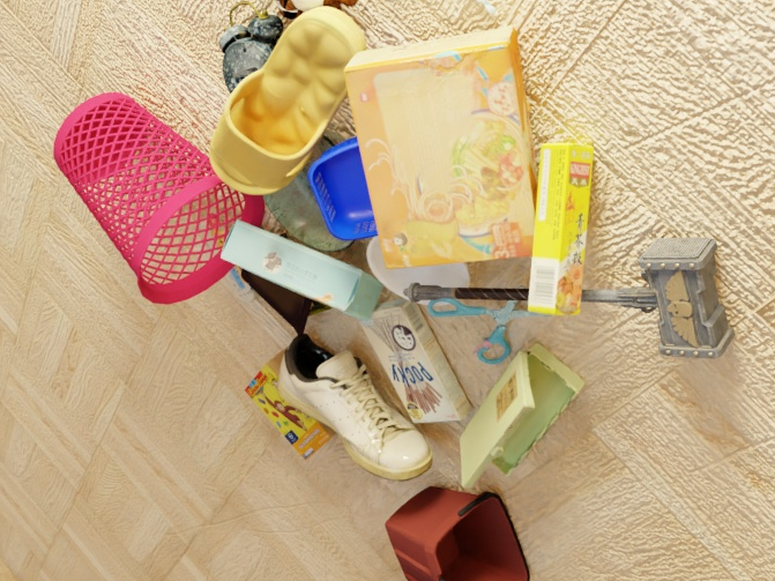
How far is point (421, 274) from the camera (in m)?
1.068
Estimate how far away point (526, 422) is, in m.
1.084
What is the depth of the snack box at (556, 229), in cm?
91.7
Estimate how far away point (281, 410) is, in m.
1.382
